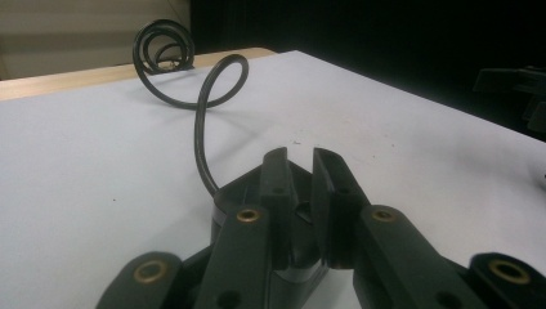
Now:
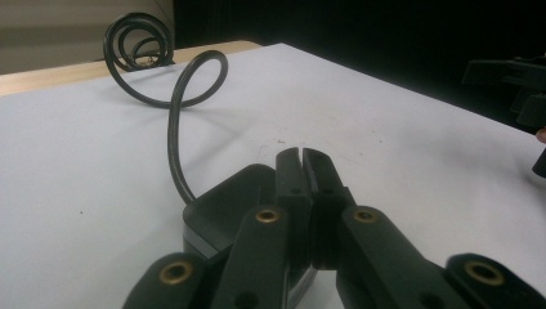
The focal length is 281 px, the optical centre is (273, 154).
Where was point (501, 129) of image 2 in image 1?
[514, 136]
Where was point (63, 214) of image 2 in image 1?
[99, 201]
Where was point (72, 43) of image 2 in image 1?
[93, 48]
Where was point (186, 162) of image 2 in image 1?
[209, 157]
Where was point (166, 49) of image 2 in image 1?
[188, 54]
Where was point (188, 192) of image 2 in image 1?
[213, 183]
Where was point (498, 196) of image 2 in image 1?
[510, 200]
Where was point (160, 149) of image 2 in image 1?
[184, 146]
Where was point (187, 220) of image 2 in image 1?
[218, 204]
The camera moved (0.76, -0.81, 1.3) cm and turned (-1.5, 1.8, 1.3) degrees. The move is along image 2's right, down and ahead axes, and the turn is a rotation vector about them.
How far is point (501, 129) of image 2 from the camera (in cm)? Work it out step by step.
Match in image 1: (514, 136)
Lens distortion: small
Corrected for the turn = (514, 136) rotated by (1.5, -1.8, -1.3) degrees = (499, 124)
Shift in y = 124 - 129 = -5 px, too small to triangulate
Estimated depth ≈ 42.7 cm
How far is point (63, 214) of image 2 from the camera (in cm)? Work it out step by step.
Match in image 1: (99, 201)
Lens distortion: small
Corrected for the turn = (99, 201) rotated by (1.5, -1.8, -1.3) degrees = (88, 198)
Shift in x = 88 - 63 = 25 px
Pixels from centre = 88 - 273 = -185 px
Depth = (focal length × move right - pixels from centre × move ahead) / shift = (281 × 0.76 - (-185) × 1.3) / 25 = (213.56 - (-240.5)) / 25 = 454.06 / 25 = 18.2 cm
